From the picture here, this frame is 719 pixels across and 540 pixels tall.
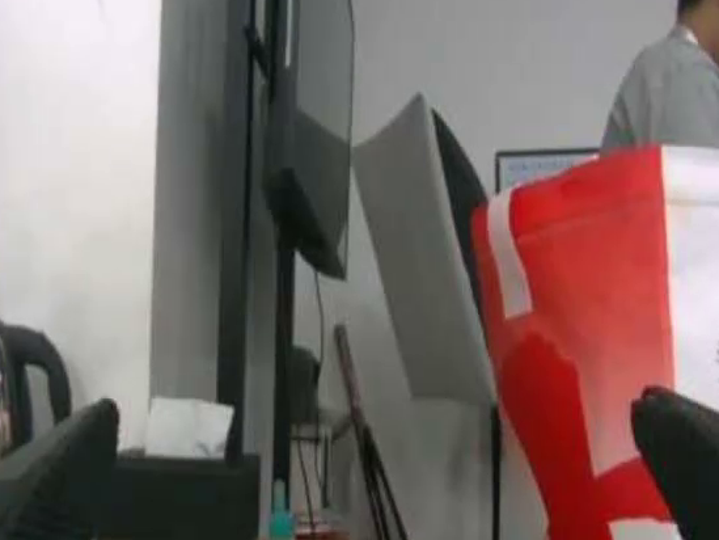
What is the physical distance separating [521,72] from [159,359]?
9.551ft

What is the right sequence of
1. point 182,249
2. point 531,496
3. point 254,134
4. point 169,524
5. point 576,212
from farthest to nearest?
point 254,134 > point 182,249 > point 169,524 > point 531,496 > point 576,212

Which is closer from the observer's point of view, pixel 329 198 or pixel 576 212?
pixel 576 212

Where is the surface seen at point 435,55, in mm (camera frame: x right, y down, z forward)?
(411, -863, 3593)

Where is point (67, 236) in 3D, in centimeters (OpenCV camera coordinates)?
(-45.8, -3.8, 98.3)

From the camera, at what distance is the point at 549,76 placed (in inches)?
136.85

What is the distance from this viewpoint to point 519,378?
438 millimetres

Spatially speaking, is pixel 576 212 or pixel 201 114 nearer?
pixel 576 212

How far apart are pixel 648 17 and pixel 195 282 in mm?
3039

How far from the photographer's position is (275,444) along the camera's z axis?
5.107 feet

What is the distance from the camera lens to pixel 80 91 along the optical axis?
1.005m

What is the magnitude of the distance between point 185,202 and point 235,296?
0.149 metres

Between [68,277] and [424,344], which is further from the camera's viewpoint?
[424,344]

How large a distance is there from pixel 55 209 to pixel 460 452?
2.850m

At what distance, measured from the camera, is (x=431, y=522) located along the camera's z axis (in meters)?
3.494

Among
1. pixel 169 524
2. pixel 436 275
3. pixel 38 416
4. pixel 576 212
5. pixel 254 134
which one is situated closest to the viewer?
pixel 576 212

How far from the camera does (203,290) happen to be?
1183 millimetres

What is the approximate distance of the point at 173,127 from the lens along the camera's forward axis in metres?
1.054

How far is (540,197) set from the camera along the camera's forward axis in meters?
0.417

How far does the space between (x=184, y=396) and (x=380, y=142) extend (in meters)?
1.094

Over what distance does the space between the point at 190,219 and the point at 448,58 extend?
8.833 feet

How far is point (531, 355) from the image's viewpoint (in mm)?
425

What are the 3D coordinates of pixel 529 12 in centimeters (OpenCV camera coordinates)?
(89.8, -101.1, 353.2)
